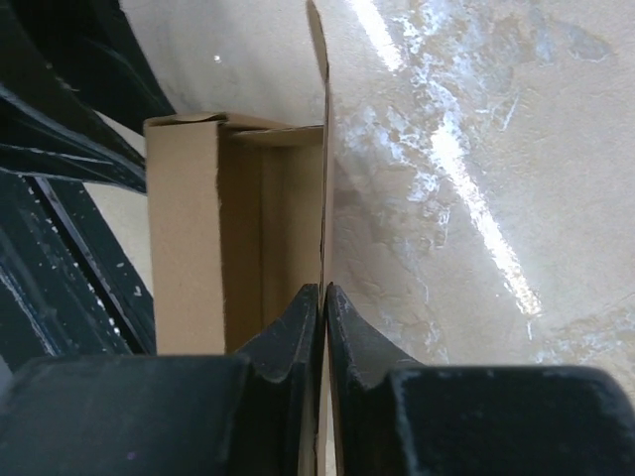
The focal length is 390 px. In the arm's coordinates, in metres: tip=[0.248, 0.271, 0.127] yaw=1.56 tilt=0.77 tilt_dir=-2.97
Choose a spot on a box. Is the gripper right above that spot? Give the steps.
Box: at (274, 220)
Going straight down, the gripper lands at: (354, 250)
Gap right in the image ≈ -0.042 m
Gap up in the image ≈ 0.023 m
Image right, in the arm's axes = (cos(yaw), sin(yaw)) = (cos(1.56), sin(1.56)) = (0.011, 1.000)
Image up, in the arm's axes = (-sin(yaw), cos(yaw)) = (-1.000, 0.011)
Move = gap right × image right + gap up × image up = -0.042 × (0.011, 1.000) + 0.023 × (-1.000, 0.011) = (-0.023, -0.042) m
Goal = tip + move = (0.248, 0.271) + (-0.023, -0.042) = (0.225, 0.229) m
Length of the move = √((-0.023)² + (-0.042)²) = 0.048 m
Lined up (within 0.02 m)? 0.048 ≥ 0.02, so no
